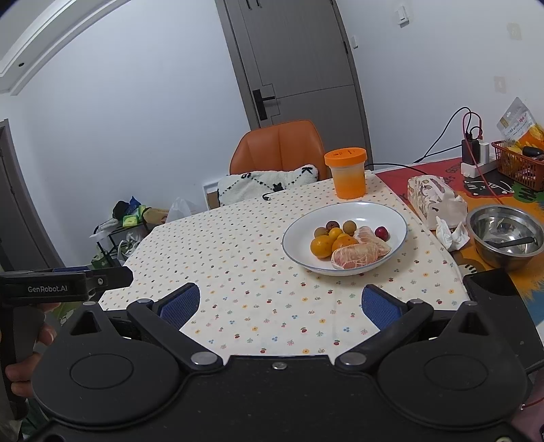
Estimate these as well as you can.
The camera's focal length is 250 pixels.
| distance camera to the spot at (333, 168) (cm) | 56 |
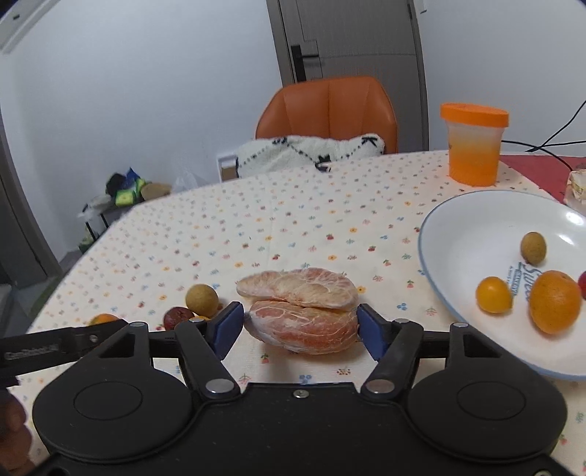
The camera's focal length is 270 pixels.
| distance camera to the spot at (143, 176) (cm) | 162 |
